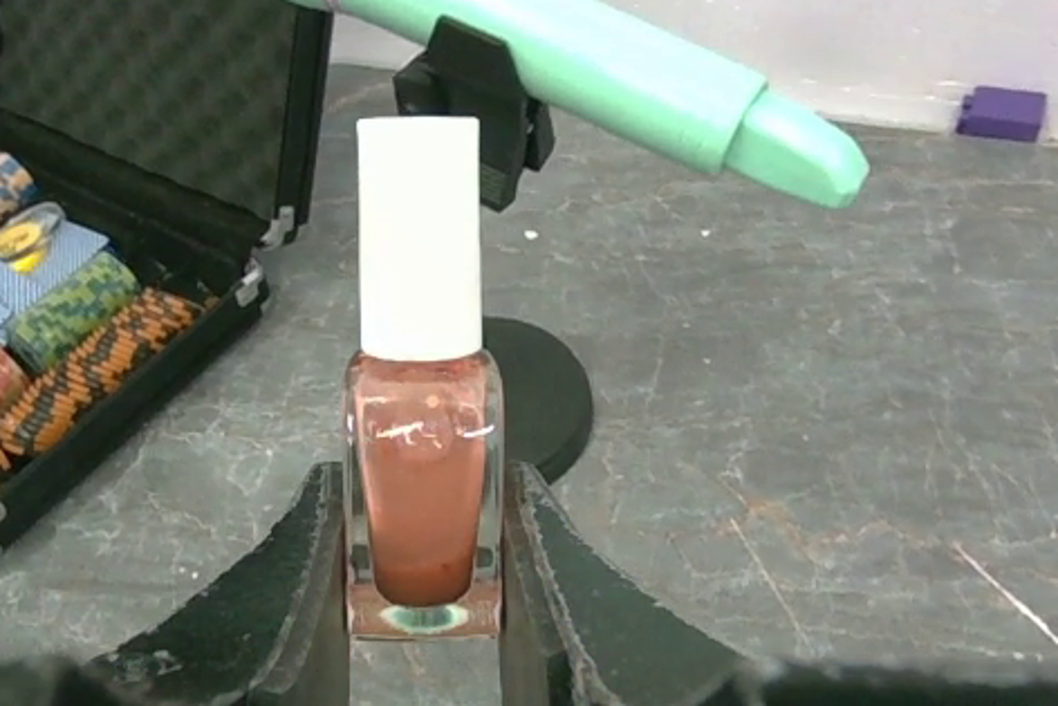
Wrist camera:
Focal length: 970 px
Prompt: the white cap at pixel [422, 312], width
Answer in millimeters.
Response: 15 millimeters.

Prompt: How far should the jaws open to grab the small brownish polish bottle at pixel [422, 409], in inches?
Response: 0.8 inches.

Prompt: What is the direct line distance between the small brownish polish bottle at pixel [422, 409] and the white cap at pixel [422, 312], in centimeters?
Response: 1.3 centimeters.

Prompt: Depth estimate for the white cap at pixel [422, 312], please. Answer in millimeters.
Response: 122 millimeters.

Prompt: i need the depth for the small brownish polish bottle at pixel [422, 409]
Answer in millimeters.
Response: 119 millimeters.

